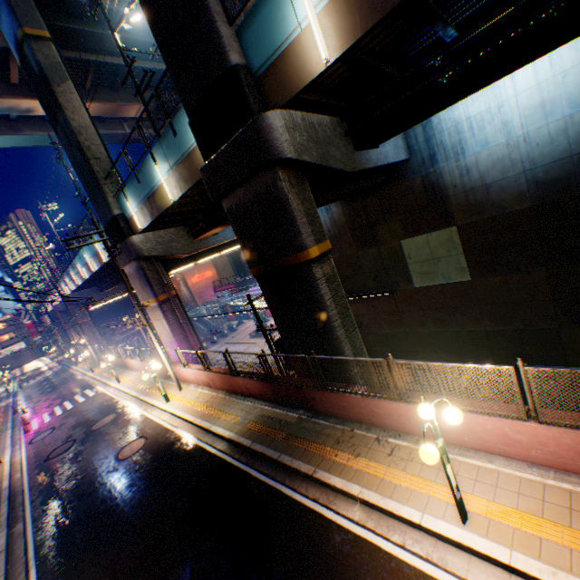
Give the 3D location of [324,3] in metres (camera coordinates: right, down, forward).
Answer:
(0.82, -6.78, 6.86)

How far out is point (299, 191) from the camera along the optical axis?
31.2ft

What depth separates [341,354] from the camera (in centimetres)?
1030

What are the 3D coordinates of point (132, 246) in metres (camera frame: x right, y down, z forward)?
(-10.03, -2.80, 18.50)

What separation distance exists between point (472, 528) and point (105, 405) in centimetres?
2141

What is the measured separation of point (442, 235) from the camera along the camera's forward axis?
15.4 m

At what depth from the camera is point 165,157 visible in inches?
530

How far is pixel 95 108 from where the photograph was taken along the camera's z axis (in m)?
27.2

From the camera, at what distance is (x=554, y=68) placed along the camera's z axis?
10750mm

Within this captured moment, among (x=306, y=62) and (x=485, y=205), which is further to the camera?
(x=485, y=205)

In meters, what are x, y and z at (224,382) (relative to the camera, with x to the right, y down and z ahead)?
(-3.07, 4.35, 13.57)

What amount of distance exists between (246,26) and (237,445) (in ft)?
42.7

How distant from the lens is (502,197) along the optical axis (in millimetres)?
13195

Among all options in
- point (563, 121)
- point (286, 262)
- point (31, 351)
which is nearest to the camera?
point (286, 262)

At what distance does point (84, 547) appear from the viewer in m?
8.27

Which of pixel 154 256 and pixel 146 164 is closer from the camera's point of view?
pixel 146 164

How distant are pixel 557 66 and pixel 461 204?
220 inches

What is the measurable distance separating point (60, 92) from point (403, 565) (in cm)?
2598

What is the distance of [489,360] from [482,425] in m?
12.8

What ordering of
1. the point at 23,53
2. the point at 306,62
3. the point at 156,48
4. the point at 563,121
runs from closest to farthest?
the point at 306,62, the point at 563,121, the point at 156,48, the point at 23,53

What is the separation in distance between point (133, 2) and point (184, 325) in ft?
56.5

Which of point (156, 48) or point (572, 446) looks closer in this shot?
point (572, 446)

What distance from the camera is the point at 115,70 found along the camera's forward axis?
2612cm
